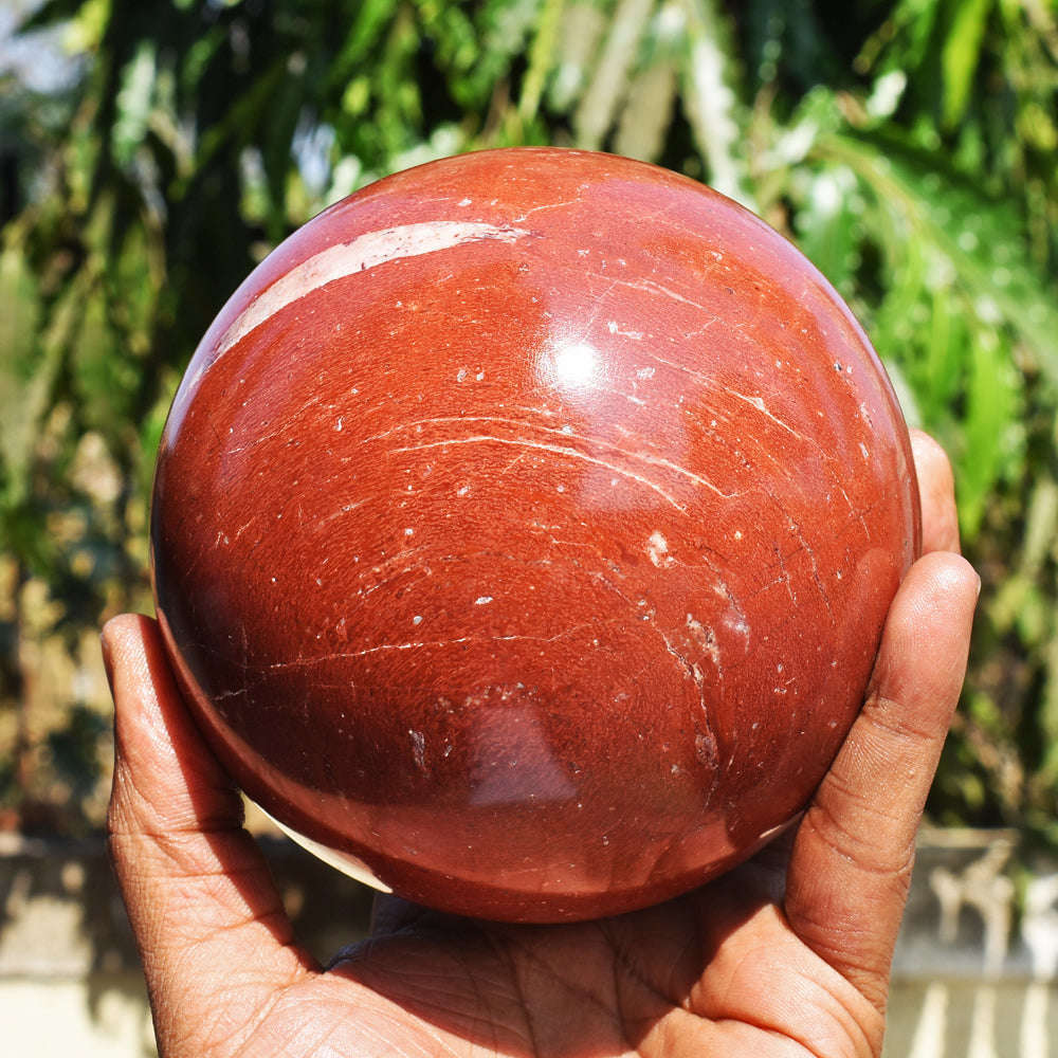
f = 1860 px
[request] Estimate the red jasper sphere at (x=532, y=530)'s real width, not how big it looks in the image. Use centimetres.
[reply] Around 13.4 cm.
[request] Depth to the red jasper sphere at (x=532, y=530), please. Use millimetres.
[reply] Around 312 mm.
